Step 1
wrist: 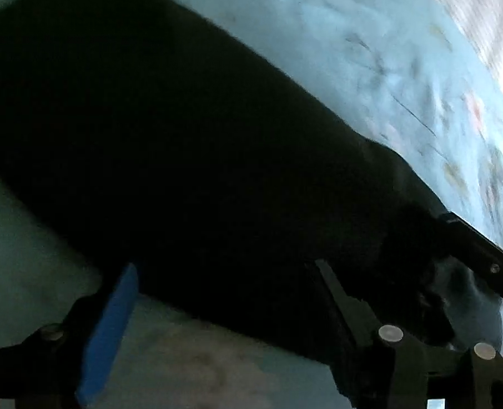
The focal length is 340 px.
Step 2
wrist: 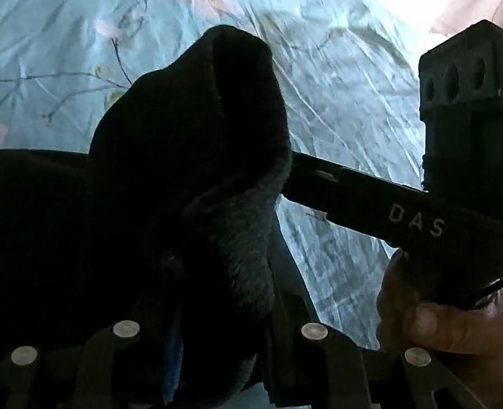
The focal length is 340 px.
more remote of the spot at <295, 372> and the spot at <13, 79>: spot at <13, 79>
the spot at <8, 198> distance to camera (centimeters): 15.2
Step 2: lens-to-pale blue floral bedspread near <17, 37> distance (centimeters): 25.7
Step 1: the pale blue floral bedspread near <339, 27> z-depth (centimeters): 33.6
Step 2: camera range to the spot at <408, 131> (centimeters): 43.0
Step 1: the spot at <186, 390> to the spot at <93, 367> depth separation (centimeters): 8.0
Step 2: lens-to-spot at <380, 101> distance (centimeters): 45.0
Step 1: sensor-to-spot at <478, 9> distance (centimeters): 50.2
